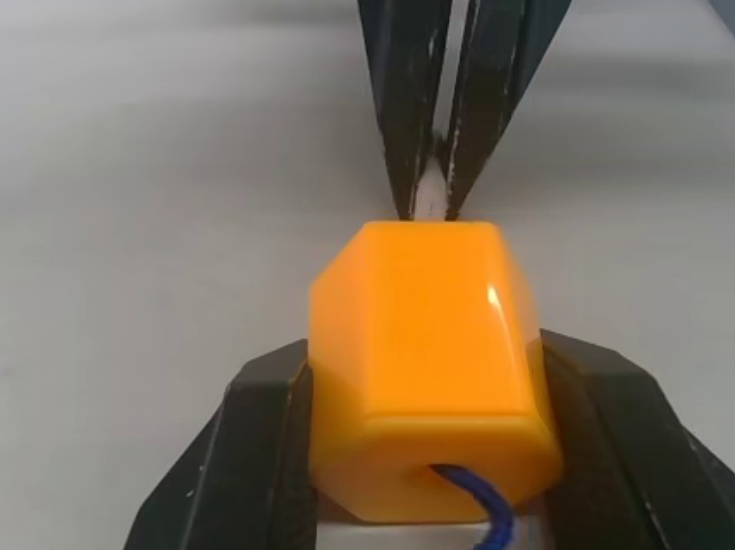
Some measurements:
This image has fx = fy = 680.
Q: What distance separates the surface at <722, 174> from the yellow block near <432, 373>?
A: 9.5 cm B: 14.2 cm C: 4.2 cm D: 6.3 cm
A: A
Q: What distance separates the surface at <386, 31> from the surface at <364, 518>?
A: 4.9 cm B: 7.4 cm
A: B
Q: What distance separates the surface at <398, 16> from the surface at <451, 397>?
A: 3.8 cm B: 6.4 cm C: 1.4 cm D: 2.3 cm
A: B
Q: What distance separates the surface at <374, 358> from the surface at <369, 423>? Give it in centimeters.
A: 0.8 cm
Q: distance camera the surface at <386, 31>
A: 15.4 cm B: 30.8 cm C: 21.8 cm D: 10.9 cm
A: D
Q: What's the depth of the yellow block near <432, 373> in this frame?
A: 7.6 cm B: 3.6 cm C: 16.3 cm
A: A
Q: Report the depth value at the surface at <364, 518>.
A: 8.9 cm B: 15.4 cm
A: A
